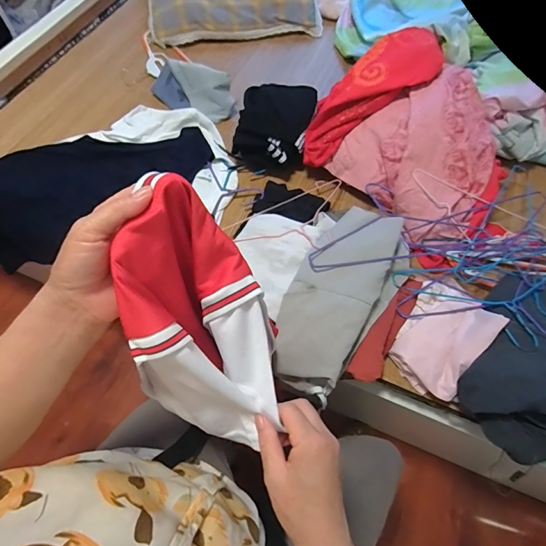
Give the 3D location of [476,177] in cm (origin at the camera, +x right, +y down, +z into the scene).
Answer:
(45.8, -21.6, 80.9)

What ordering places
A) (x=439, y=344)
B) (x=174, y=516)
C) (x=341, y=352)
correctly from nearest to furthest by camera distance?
(x=174, y=516) < (x=341, y=352) < (x=439, y=344)

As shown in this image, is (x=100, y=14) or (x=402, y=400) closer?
(x=402, y=400)

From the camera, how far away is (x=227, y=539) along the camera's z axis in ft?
1.096

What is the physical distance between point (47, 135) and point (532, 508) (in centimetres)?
161.9

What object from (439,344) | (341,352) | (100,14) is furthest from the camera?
(100,14)

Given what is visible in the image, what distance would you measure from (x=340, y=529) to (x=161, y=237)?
0.282m

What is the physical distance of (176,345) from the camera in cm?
30.2

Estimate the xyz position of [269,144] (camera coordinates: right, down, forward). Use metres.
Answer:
(-0.008, -0.299, 0.835)

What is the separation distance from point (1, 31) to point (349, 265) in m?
1.538

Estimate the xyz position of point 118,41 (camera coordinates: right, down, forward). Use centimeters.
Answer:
(-48.4, -72.2, 112.2)

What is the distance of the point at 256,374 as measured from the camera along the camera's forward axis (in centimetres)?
35.1

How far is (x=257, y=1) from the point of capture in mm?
1099

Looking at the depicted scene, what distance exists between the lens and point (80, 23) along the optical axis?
108.7cm

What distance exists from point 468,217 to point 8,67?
4.002 ft

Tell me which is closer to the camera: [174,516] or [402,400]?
[174,516]

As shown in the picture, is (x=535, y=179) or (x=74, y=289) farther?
(x=535, y=179)

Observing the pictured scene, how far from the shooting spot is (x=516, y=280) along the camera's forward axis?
717mm

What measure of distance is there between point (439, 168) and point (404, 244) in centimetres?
20.6

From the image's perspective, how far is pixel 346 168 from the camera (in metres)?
0.848

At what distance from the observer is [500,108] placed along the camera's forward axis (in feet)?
2.785

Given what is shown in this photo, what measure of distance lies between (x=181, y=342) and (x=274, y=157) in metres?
0.626

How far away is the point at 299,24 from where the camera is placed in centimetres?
114.3
